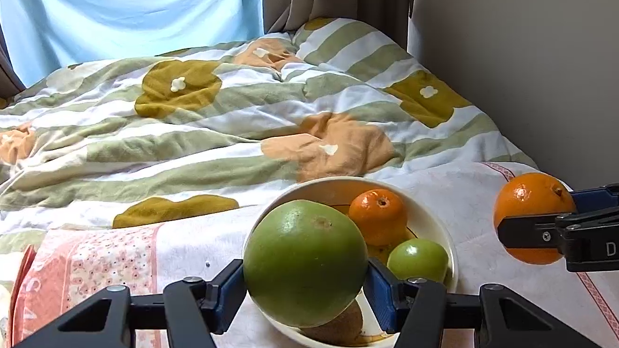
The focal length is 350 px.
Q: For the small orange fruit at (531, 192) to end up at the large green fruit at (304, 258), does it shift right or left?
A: Left
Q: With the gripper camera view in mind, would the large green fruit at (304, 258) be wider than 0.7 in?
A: Yes
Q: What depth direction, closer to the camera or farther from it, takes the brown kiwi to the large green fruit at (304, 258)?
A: Closer
